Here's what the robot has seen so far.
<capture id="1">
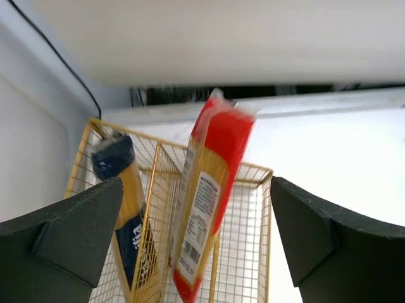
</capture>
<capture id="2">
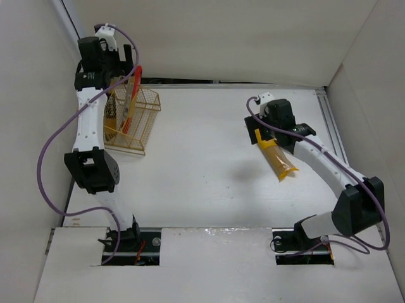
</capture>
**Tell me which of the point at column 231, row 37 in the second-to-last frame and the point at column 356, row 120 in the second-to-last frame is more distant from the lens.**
The point at column 356, row 120 in the second-to-last frame.

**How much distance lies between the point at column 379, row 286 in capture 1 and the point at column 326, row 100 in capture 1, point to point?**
21.7 inches.

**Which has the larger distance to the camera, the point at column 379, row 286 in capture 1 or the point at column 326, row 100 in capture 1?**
The point at column 326, row 100 in capture 1.

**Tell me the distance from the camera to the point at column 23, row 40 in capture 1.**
18.3 inches.

